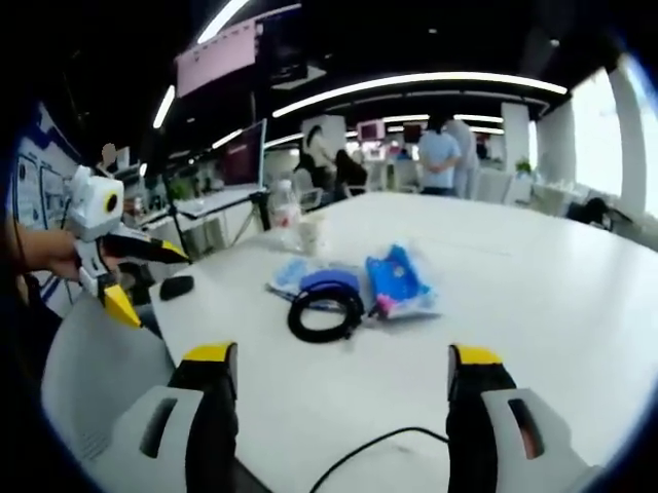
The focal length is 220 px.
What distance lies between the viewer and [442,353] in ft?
0.722

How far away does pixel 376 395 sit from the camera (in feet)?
0.606

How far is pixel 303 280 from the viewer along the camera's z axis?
39.1 centimetres

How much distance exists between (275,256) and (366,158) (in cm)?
342.5

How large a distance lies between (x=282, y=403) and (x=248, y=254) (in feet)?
1.486

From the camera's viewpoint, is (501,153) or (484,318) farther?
(501,153)

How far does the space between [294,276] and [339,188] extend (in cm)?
271.8

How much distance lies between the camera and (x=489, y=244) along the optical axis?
18.61 inches

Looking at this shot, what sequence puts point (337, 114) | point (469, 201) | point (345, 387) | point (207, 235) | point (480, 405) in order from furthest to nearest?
point (337, 114) → point (207, 235) → point (469, 201) → point (345, 387) → point (480, 405)

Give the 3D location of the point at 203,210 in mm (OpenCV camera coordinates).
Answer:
(-413, -122, 557)

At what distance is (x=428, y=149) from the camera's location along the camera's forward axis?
214.2cm

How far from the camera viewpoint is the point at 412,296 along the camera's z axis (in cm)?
28.2

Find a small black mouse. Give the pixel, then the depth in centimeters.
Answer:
(176, 287), 38.0 centimeters

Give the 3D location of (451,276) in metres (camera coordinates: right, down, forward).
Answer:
(0.212, 0.050, 0.370)

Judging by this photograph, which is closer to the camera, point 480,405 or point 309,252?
point 480,405

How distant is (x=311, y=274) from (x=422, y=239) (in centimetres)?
31.4

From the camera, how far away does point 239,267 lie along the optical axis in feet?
1.608

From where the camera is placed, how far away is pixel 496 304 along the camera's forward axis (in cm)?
27.6
